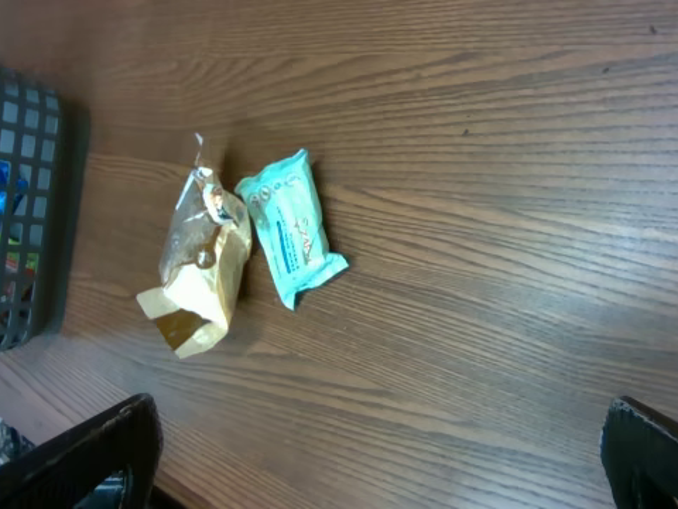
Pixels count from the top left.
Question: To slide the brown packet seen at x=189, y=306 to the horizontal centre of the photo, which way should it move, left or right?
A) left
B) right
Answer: B

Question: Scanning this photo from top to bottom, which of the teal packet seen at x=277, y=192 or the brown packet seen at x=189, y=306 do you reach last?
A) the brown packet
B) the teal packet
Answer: A

